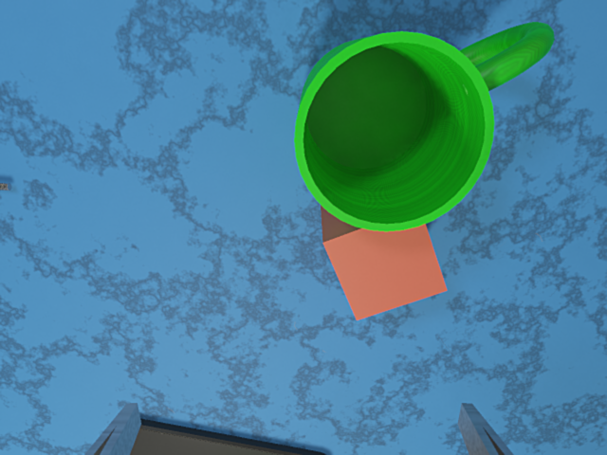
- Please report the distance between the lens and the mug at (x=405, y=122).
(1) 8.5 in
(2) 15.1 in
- 1
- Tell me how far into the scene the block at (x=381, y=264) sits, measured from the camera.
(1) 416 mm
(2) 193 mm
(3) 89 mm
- 2
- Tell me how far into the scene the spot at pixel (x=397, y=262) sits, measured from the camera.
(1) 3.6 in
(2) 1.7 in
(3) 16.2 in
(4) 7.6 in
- 4
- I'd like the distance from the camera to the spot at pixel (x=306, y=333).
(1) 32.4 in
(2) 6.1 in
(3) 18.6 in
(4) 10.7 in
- 4
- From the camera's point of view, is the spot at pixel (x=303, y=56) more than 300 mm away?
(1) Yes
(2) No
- 2
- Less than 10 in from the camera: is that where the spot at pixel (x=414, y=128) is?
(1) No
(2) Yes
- 2
